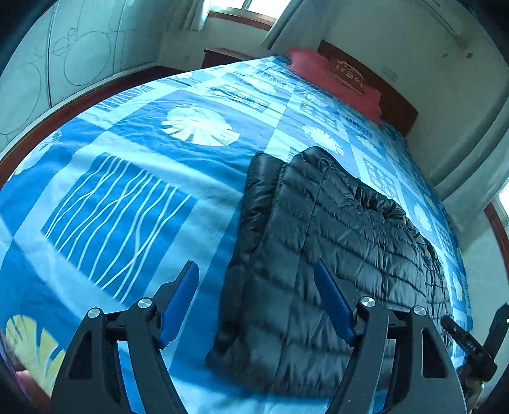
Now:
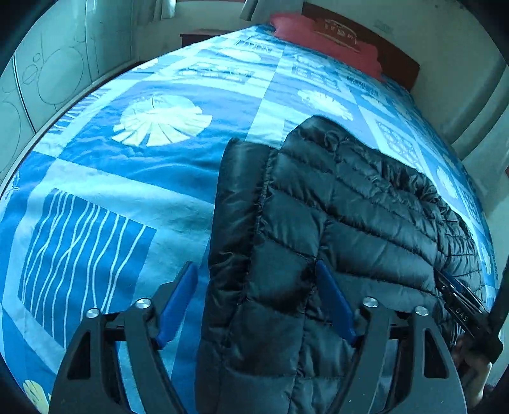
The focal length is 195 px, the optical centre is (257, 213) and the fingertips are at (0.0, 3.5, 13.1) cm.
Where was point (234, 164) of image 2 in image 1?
[260, 166]
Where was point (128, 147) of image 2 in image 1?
[175, 140]
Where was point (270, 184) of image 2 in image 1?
[282, 183]
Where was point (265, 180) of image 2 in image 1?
[279, 179]
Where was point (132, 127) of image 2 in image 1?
[178, 126]
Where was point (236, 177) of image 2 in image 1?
[261, 173]
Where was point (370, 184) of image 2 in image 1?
[344, 199]
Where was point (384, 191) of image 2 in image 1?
[354, 206]
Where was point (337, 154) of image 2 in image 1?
[325, 174]
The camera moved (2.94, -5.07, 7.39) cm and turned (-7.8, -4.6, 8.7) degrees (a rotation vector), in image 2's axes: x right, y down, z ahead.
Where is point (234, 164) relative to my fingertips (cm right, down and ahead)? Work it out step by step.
Same point in image 1: (260, 166)
Lens distortion: small
With the camera's turn undone = (260, 166) rotated by (7.8, 4.6, -8.7) degrees = (267, 136)
Disparity in x = 267 − 234 = 33 px
Pixels from centre = 267 − 257 = 10 px
Depth = (focal length × move right − pixels from centre × move ahead) / disparity = (195 × 2.94 − 10 × 7.39) / 33 = (573.3 − 73.9) / 33 = 499.4 / 33 = 15.1 cm
Right of the camera = (x − centre x) × depth / focal length = (234 − 257) × 15.1 / 195 = -1.8 cm
Down from the camera = (y − centre y) × depth / focal length = (164 − 213) × 15.1 / 195 = -3.8 cm
Offset = (right, down, depth) − fingertips = (-1.8, -3.8, 15.1) − (0.0, 3.5, 13.1) = (-1.8, -7.3, 2.0) cm
Between the fingers? no
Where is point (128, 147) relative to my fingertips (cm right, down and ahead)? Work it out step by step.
Same point in image 1: (175, 140)
Lens distortion: too large to triangulate
Depth ≈ 17.7 cm
Right of the camera ≈ -14.7 cm
Down from the camera ≈ -7.6 cm
Offset = (right, down, depth) − fingertips = (-14.7, -7.6, 17.7) − (0.0, 3.5, 13.1) = (-14.7, -11.1, 4.6) cm
Between the fingers? no
